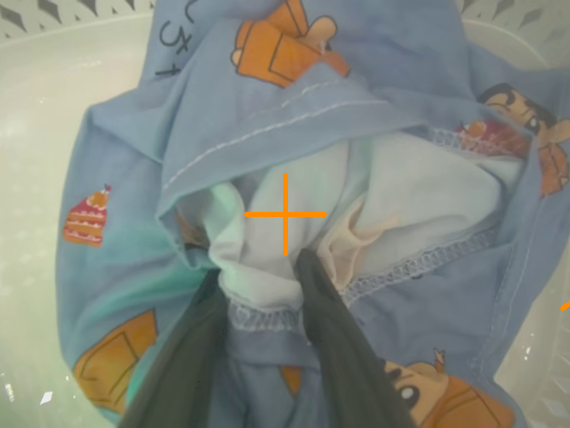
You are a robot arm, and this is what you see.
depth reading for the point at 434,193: 8.8 cm
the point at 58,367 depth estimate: 11.1 cm
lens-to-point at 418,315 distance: 9.8 cm
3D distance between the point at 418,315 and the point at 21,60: 15.6 cm
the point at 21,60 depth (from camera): 8.9 cm
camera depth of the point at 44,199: 10.2 cm
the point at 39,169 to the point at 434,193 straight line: 13.5 cm
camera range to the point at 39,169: 10.1 cm
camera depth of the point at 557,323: 11.9 cm
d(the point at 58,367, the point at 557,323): 20.2 cm
